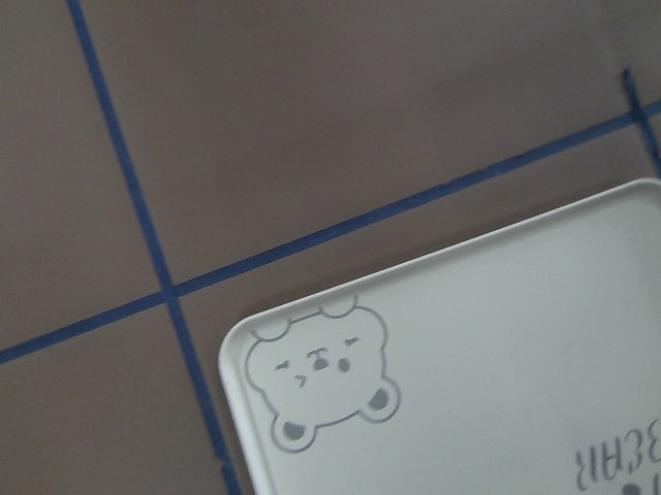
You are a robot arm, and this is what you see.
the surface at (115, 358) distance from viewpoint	0.377 m
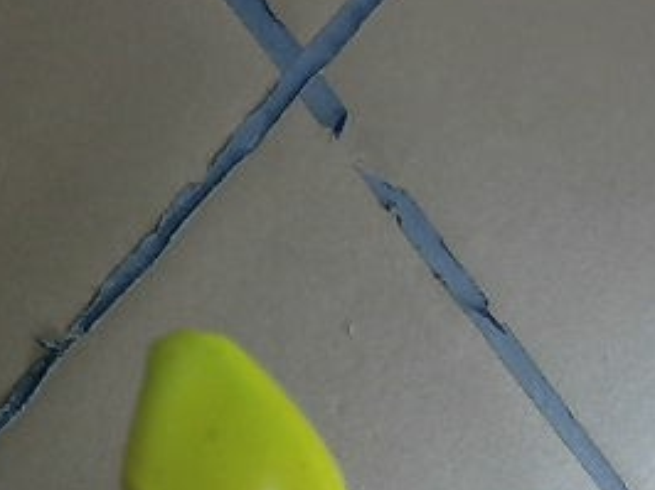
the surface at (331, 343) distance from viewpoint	0.385 m
